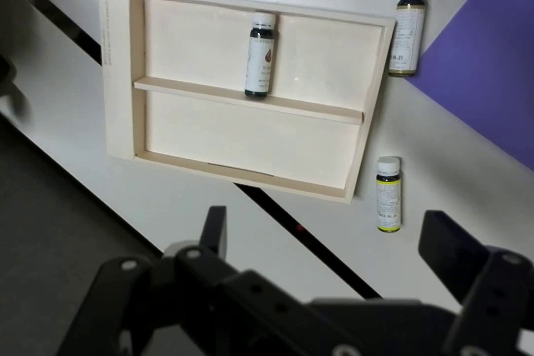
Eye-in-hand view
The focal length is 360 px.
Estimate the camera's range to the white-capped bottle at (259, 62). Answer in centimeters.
around 35.2 centimeters

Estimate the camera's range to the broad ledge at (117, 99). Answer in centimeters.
around 40.1 centimeters

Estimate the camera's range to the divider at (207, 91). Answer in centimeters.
around 38.5 centimeters

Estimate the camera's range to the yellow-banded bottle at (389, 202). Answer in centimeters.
around 37.4 centimeters

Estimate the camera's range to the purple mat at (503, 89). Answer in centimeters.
around 33.2 centimeters

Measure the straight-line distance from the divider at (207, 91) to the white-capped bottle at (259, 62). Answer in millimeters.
around 67 millimeters

